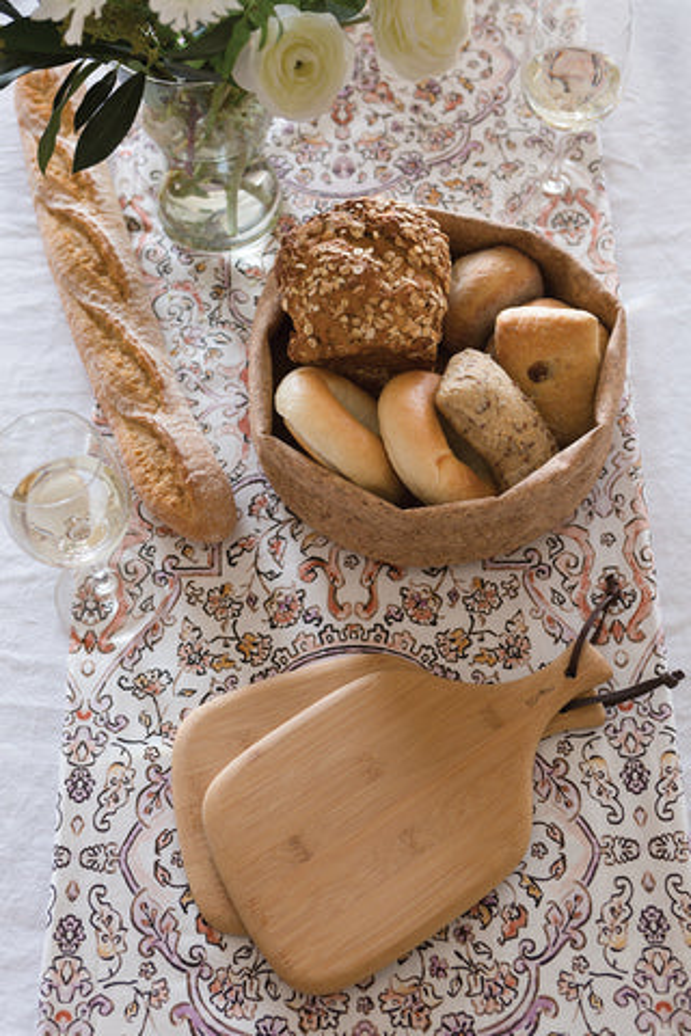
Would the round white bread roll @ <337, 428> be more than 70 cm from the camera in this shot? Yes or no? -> Yes.
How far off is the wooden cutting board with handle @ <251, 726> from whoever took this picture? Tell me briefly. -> Somewhere near 106.3 cm.
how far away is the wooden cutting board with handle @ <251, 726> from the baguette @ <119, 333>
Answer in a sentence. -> I'd say 33.7 cm.
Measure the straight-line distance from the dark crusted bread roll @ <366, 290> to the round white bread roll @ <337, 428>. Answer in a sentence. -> It's about 10.0 cm.
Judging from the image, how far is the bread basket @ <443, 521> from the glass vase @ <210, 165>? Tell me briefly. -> approx 35.4 cm
